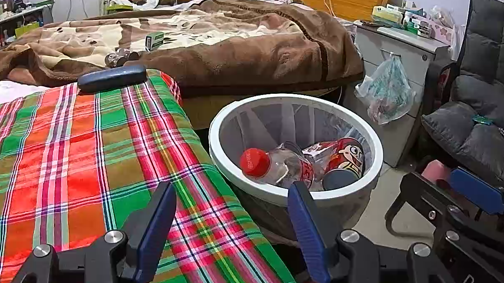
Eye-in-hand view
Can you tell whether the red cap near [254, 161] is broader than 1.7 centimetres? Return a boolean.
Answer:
True
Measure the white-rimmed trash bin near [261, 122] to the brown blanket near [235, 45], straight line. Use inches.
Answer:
19.6 inches
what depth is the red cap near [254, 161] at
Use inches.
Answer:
10.3 inches
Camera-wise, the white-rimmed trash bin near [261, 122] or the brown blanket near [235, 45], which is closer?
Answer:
The white-rimmed trash bin
